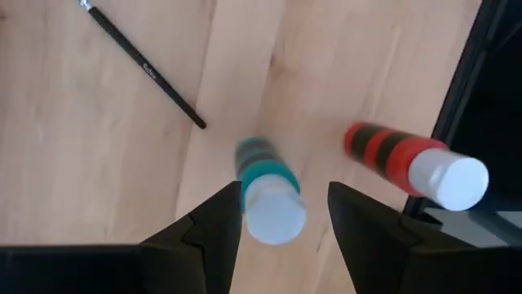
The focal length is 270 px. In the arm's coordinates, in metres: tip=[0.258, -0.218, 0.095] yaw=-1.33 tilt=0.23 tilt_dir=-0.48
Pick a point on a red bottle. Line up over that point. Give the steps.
Red bottle: pixel (408, 159)
Where the gripper would land: (285, 192)
Offset right in the picture ≈ 0.075 m
Offset up in the picture ≈ 0.006 m
Picture right, in the arm's axes = (cos(yaw), sin(yaw)) = (cos(-1.33), sin(-1.33)) = (0.238, -0.971)
Picture up, in the arm's axes = (-sin(yaw), cos(yaw)) = (0.971, 0.238)
Move = offset right × picture right + offset up × picture up = 0.075 × (0.238, -0.971) + 0.006 × (0.971, 0.238) = (0.024, -0.071) m
Goal = tip + move = (0.258, -0.218) + (0.024, -0.071) = (0.282, -0.289) m
Distance to move = √(0.024² + (-0.071)²) = 0.075 m
Lined up before the move (within 0.02 m)? 0.075 ≥ 0.02, so no
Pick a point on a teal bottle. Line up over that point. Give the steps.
Teal bottle: pixel (265, 192)
Where the gripper would land: (285, 192)
Offset right in the picture ≈ -0.008 m
Offset up in the picture ≈ -0.001 m
Picture right, in the arm's axes = (cos(yaw), sin(yaw)) = (cos(-1.33), sin(-1.33)) = (0.238, -0.971)
Picture up, in the arm's axes = (-sin(yaw), cos(yaw)) = (0.971, 0.238)
Move = offset right × picture right + offset up × picture up = -0.008 × (0.238, -0.971) + (-0.001) × (0.971, 0.238) = (-0.003, 0.008) m
Goal = tip + move = (0.258, -0.218) + (-0.003, 0.008) = (0.255, -0.210) m
Distance to move = √((-0.003)² + 0.008²) = 0.009 m
Lined up before the move (within 0.02 m)? 0.009 < 0.02, so yes
